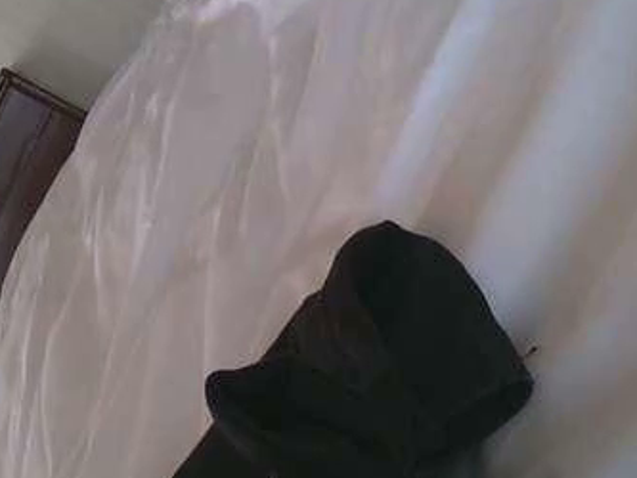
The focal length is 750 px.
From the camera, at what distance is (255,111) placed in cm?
49.8

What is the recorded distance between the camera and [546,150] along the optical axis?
22.4cm

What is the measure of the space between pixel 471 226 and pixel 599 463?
92 mm

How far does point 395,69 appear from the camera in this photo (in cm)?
33.0

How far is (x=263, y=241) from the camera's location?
375 millimetres

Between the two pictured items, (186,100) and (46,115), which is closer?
(186,100)

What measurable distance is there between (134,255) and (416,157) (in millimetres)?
351

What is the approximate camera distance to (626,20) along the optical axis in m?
0.22

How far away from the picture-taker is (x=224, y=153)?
0.51m

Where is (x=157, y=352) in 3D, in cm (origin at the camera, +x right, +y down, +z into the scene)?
(-9.1, 6.4, 41.7)

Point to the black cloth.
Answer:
(373,356)

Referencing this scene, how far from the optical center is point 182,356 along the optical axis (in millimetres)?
387

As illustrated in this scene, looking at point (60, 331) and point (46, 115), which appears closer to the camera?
point (60, 331)

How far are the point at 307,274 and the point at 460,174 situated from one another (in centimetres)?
8.8

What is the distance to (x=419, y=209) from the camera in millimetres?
267

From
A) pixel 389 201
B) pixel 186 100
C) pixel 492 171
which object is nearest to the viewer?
pixel 492 171

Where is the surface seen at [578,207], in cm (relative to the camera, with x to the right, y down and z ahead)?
(7.0, -0.8, 20.4)

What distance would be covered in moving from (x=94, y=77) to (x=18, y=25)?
0.37 m
